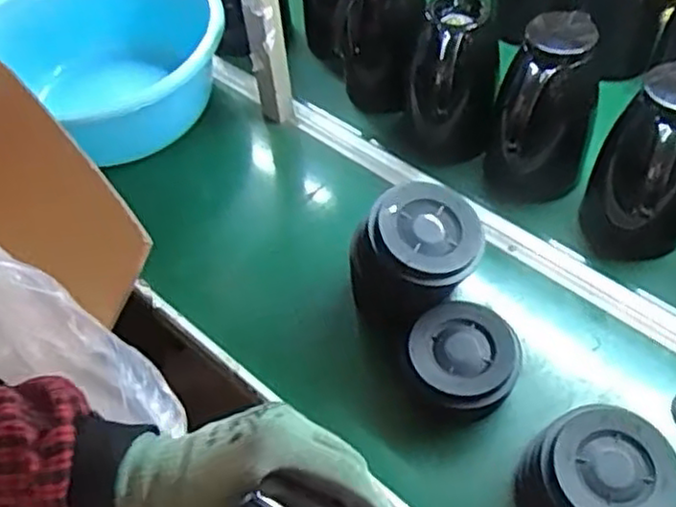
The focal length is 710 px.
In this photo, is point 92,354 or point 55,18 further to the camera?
point 55,18

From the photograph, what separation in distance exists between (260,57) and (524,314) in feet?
1.641

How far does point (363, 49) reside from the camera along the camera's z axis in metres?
1.083

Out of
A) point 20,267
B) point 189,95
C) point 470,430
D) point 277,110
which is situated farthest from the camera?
point 277,110

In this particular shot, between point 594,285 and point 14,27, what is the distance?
832 mm

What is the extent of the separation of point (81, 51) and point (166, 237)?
0.297 metres

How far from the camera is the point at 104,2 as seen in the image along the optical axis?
3.327ft

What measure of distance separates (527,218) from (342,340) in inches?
12.50

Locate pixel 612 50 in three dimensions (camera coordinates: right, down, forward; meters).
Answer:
(0.421, -0.312, 1.097)

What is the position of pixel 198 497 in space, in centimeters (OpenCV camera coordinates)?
(-7.5, 13.2, 37.6)

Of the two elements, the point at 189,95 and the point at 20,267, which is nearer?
the point at 20,267

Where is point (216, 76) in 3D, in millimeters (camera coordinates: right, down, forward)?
(-192, -279, 1124)

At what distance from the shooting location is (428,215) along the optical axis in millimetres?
787

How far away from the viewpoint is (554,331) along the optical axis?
86.5 centimetres

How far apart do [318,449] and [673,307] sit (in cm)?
67.4

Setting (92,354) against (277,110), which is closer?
(92,354)

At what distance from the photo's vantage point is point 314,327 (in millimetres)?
973

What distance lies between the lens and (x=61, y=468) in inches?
14.77

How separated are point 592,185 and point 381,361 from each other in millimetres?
362

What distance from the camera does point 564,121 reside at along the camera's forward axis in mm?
978

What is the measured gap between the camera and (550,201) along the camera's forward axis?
0.998m

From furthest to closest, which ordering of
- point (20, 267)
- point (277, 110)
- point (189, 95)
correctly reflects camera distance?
point (277, 110), point (189, 95), point (20, 267)

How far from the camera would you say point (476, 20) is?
0.906 m
